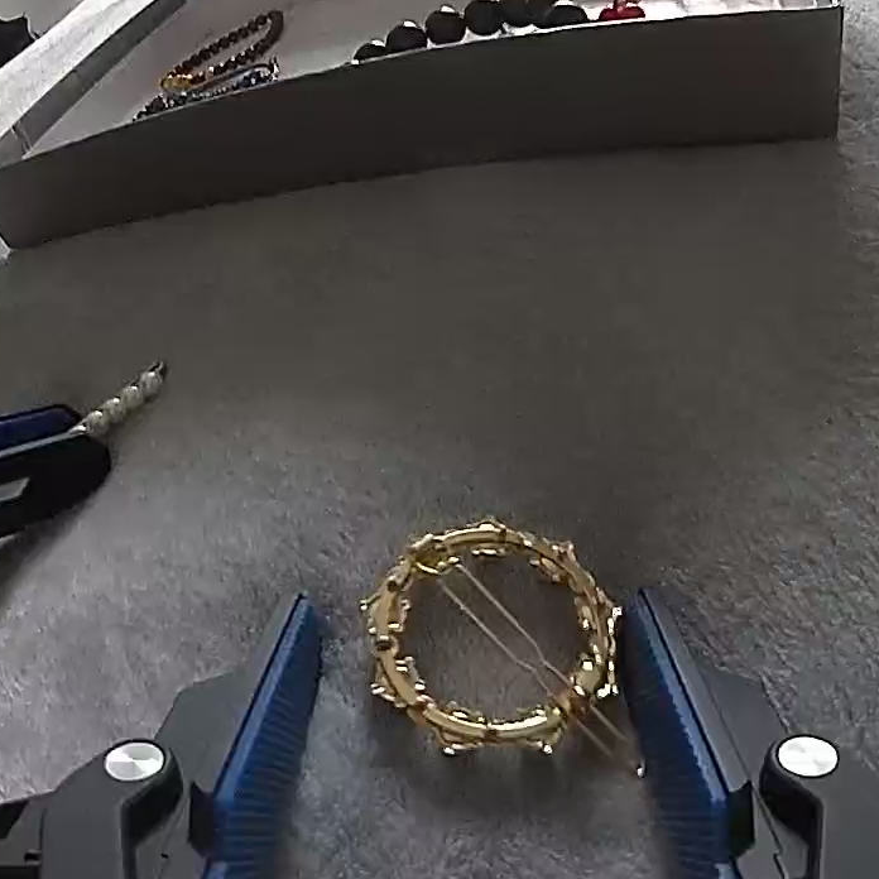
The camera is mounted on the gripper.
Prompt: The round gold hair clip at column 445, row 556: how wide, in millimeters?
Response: 35 mm.

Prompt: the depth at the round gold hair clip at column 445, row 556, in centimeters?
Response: 12.1 cm.

